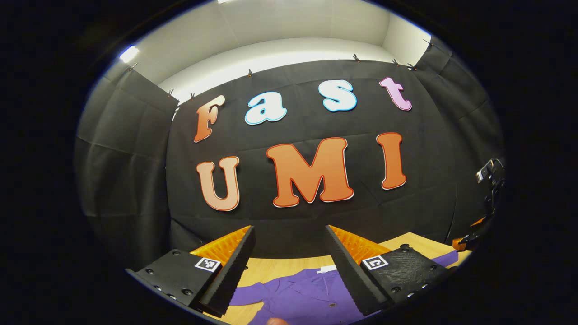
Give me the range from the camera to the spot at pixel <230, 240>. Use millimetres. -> Roughly 106 mm.
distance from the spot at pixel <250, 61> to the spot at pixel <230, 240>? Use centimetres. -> It comes to 152.8 cm.
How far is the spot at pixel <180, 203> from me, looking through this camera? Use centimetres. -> Looks like 82.0 cm.
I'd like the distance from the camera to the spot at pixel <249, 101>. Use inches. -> Looks like 33.8 in.
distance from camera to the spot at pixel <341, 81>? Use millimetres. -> Around 715 mm.
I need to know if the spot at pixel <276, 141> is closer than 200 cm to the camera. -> yes
